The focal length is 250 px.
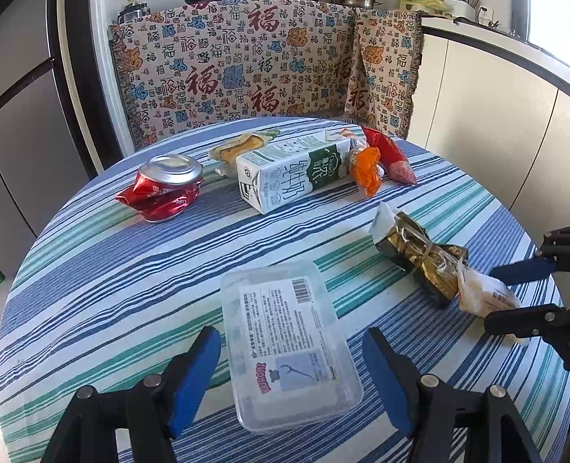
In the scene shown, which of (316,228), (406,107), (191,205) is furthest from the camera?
(406,107)

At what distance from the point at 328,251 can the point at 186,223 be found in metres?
0.130

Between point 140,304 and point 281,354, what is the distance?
0.117 m

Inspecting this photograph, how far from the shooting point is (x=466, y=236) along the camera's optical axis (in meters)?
0.209

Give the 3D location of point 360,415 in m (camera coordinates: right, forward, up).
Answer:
(0.041, 0.105, -0.098)

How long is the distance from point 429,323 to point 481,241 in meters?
0.133

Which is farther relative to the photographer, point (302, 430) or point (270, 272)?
point (270, 272)

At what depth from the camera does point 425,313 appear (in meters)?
0.150

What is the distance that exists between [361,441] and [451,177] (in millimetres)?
342

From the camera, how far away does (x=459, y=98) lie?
0.605 metres

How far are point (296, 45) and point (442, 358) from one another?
3.498 ft

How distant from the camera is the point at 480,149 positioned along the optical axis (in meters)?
0.612

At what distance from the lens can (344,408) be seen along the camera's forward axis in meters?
0.091

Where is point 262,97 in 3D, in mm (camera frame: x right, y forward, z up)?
(-89, 911, 546)

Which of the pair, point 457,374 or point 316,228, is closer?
point 457,374

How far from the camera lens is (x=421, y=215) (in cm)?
23.0

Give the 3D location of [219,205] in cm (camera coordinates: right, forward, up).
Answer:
(-6.3, 23.9, 2.6)

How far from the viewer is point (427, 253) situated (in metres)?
0.164

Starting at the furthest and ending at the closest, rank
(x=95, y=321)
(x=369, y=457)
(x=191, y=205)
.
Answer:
(x=191, y=205) → (x=95, y=321) → (x=369, y=457)

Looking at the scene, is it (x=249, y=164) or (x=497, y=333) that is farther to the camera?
(x=249, y=164)

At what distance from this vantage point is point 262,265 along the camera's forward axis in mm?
186

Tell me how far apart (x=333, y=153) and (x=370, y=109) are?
950 mm

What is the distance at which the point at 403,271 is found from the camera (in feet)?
0.588
